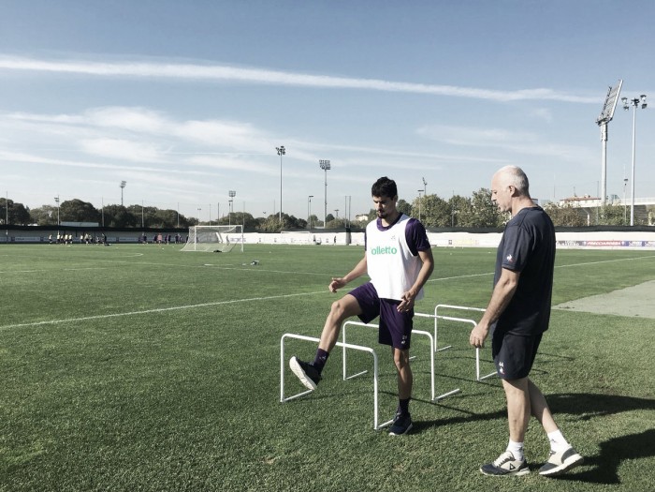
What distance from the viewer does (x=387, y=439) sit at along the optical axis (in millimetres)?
4148

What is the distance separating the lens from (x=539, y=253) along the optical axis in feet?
11.1

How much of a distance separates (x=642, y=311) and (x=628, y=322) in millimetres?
1844

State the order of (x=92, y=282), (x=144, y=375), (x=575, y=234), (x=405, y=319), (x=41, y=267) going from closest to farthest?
1. (x=405, y=319)
2. (x=144, y=375)
3. (x=92, y=282)
4. (x=41, y=267)
5. (x=575, y=234)

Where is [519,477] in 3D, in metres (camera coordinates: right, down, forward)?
(1.39, 1.67, 3.57)

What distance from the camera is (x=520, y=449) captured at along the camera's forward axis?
3.61 meters

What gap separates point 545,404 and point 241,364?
12.8 ft

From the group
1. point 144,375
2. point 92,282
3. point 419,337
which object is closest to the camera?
point 144,375

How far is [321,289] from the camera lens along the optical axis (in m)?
15.6

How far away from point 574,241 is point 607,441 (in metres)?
49.9

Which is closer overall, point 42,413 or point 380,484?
point 380,484

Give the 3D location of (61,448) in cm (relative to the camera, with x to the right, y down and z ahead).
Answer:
(-211, 160, 393)

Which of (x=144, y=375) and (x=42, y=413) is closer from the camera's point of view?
(x=42, y=413)

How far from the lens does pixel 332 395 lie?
5254 millimetres

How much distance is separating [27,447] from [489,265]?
25135 millimetres

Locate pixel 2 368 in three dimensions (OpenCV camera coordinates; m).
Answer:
(-4.13, 1.56, 6.29)

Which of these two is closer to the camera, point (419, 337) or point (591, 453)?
point (591, 453)

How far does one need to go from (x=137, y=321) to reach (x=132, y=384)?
426 centimetres

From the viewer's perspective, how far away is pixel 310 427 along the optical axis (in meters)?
4.37

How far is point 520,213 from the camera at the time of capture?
344 cm

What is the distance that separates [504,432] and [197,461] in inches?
102

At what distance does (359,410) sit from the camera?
4.84 metres

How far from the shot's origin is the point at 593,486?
340cm
